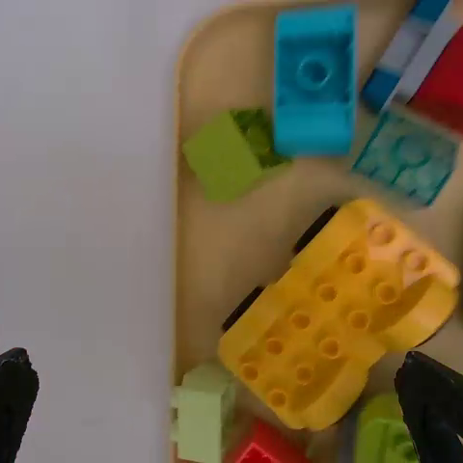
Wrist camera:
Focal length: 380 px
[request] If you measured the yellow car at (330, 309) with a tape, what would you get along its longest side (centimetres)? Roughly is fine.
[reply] Around 10 centimetres.
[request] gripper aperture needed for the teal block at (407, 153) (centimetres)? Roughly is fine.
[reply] Around 3 centimetres.
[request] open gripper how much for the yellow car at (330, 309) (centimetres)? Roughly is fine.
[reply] Around 5 centimetres.
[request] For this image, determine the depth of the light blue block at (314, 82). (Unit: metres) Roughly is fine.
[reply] Around 0.16 metres.
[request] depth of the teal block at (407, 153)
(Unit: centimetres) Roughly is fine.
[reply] Around 15 centimetres.
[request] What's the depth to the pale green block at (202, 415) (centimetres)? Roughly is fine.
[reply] Around 17 centimetres.
